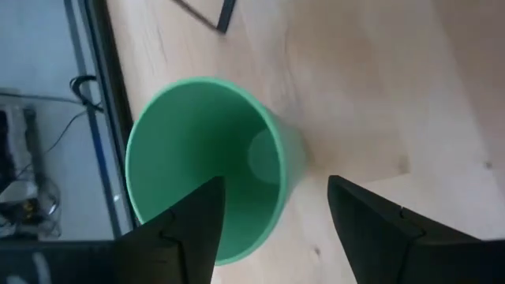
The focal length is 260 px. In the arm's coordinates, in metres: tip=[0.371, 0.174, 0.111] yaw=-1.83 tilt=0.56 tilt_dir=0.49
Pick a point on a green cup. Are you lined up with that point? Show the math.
Green cup: pixel (207, 134)
Going straight down, the gripper lands at: (320, 174)
Error right in the image ≈ -0.062 m
Error up in the image ≈ 0.029 m
Image right, in the arm's axes = (cos(yaw), sin(yaw)) = (cos(-1.83), sin(-1.83)) = (-0.256, -0.967)
Image up, in the arm's axes = (-sin(yaw), cos(yaw)) = (0.967, -0.256)
Move = error right × image right + error up × image up = -0.062 × (-0.256, -0.967) + 0.029 × (0.967, -0.256) = (0.044, 0.053) m
Goal = tip + move = (0.371, 0.174) + (0.044, 0.053) = (0.415, 0.227) m
Distance to move = √(0.044² + 0.053²) = 0.069 m
Lined up (within 0.02 m)? 0.069 ≥ 0.02, so no
